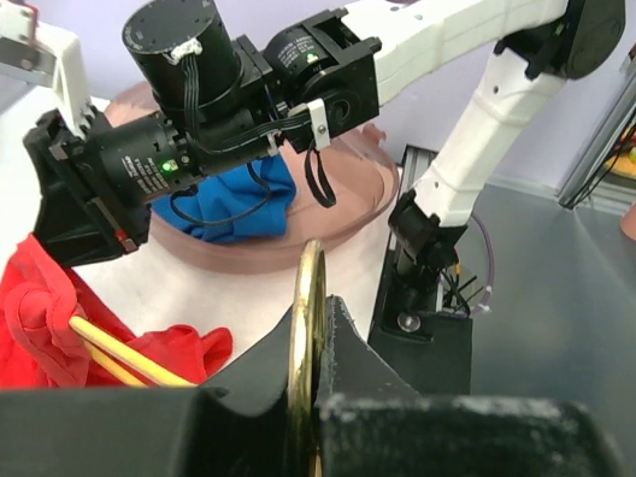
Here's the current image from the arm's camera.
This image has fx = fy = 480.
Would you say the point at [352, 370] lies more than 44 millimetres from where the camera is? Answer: Yes
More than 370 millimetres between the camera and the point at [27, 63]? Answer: No
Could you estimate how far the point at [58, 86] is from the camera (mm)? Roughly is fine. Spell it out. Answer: Two hundred ninety-five millimetres
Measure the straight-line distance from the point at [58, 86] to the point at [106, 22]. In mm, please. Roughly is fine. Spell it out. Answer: Six hundred seventy-one millimetres
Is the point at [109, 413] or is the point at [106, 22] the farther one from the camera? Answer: The point at [106, 22]
